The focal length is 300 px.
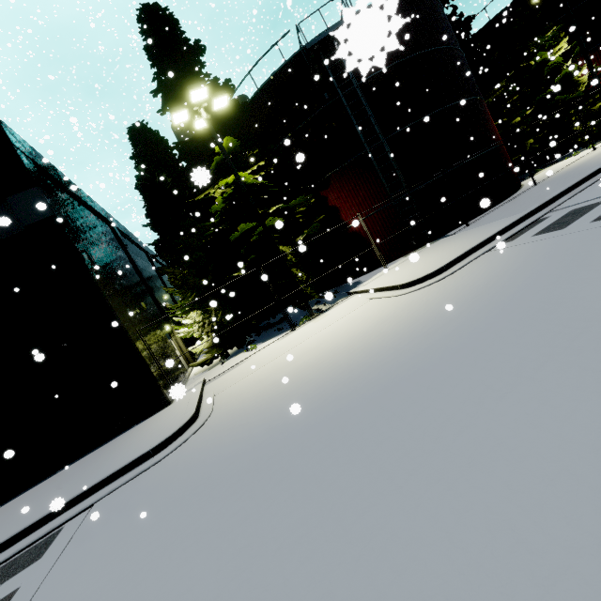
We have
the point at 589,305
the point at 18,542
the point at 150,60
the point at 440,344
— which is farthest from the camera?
the point at 150,60

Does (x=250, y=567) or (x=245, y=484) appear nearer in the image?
(x=250, y=567)

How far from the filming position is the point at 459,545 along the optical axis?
216 centimetres

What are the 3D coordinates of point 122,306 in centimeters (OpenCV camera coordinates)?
(-722, 25, 1220)

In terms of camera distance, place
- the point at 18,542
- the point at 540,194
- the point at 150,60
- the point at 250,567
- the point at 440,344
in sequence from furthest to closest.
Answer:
the point at 150,60 → the point at 540,194 → the point at 18,542 → the point at 440,344 → the point at 250,567

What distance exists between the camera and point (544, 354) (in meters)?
3.60

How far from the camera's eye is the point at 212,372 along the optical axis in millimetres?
13344

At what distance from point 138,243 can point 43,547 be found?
885 inches

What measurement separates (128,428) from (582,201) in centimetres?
1642

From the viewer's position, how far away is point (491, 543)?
2078mm

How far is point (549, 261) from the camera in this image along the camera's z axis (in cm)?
616

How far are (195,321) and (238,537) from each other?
1362 centimetres

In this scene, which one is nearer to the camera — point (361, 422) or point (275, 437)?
point (361, 422)

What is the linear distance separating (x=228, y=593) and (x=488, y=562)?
226cm

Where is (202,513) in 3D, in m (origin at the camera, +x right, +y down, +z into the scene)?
(-1.35, 2.92, 4.12)

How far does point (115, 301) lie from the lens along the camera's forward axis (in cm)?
1097

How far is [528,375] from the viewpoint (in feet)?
11.2

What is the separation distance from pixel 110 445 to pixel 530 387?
11.2m

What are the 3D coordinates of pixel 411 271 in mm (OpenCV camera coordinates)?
(4033, -1038, 10891)

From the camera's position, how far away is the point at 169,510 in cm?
464

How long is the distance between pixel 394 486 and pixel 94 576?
4.29m

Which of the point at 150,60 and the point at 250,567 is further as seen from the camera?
the point at 150,60

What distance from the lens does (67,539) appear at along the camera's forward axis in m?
5.55
